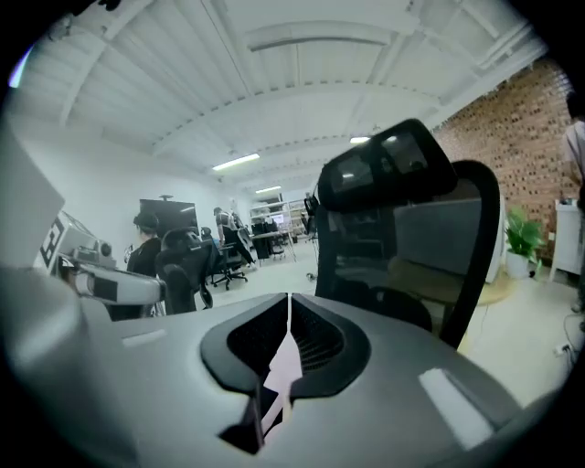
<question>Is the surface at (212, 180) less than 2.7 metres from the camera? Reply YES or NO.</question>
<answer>NO.</answer>
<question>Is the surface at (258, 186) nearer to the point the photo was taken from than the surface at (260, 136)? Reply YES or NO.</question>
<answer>NO.</answer>
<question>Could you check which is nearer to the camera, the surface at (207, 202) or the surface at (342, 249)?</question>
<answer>The surface at (342, 249).</answer>
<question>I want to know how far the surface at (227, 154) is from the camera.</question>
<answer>About 3.15 metres.</answer>
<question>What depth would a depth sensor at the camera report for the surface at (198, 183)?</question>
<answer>About 3.32 metres.</answer>
